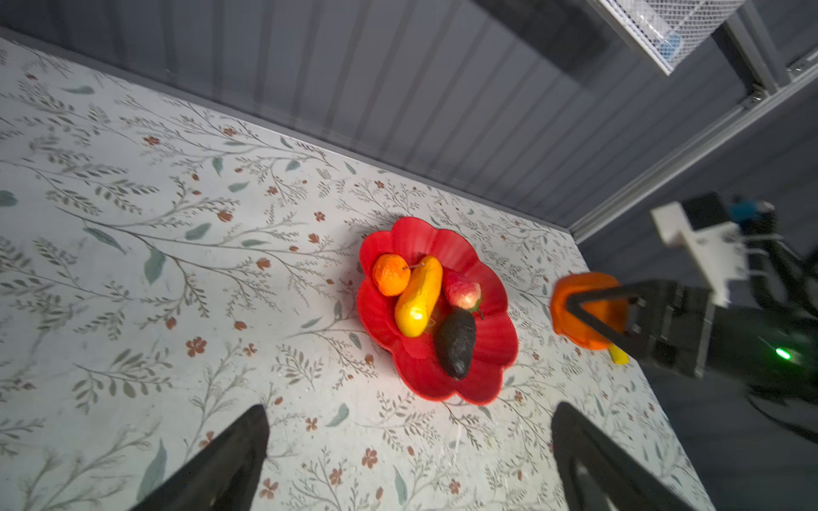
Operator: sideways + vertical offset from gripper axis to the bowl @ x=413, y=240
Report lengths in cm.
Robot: right by 0.8 cm, down by 9.5 cm
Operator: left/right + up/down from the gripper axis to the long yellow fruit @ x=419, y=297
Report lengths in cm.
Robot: right by 1.4 cm, down by 12.3 cm
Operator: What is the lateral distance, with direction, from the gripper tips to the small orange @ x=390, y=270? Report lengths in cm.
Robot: left by 2.3 cm
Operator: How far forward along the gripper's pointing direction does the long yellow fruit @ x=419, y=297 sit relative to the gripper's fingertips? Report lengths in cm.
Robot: ~24.2 cm
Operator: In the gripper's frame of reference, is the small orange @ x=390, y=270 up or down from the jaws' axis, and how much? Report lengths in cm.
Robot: down by 9.5 cm
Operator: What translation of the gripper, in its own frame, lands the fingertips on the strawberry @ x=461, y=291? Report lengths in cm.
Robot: right by 7.6 cm, down by 14.2 cm, forward by 28.1 cm
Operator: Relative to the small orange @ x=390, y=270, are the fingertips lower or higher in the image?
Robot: lower
